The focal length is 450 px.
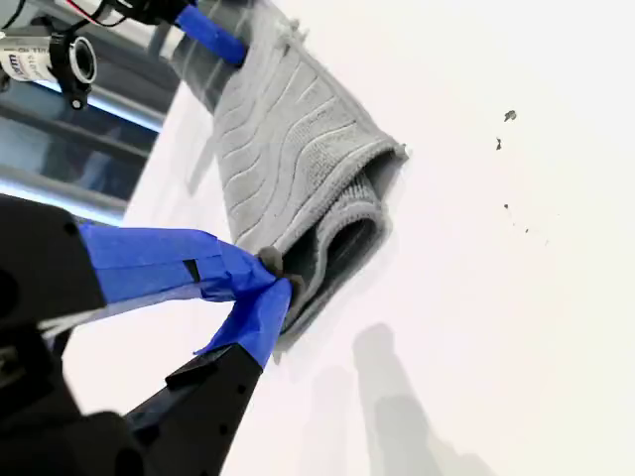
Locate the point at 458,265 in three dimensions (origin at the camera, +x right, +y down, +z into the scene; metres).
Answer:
(0.035, 0.007, 0.114)

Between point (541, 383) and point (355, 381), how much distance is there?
0.183 feet

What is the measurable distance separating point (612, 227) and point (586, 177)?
1.3cm

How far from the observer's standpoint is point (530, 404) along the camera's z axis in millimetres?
90

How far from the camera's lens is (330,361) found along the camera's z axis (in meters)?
0.144

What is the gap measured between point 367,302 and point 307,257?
2.7 centimetres

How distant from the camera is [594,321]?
0.277ft

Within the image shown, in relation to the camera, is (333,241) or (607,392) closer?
(607,392)

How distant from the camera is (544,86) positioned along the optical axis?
0.109m

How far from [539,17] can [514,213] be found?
0.054 m

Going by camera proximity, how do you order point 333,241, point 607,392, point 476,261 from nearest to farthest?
1. point 607,392
2. point 476,261
3. point 333,241

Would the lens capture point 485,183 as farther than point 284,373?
No

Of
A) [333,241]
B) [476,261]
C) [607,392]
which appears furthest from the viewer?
[333,241]

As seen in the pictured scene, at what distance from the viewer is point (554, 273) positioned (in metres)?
0.093

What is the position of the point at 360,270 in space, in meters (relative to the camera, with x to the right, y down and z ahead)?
(0.013, 0.011, 0.145)

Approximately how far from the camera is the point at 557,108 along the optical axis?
4.12 inches

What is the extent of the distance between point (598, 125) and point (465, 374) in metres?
0.061

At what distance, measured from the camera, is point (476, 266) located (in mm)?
109

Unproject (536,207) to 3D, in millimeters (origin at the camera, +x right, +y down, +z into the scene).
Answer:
(48, -7, 101)

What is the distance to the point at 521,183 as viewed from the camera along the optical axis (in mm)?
106

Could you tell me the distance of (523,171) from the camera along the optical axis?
0.349 feet

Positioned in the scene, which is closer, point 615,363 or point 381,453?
point 615,363
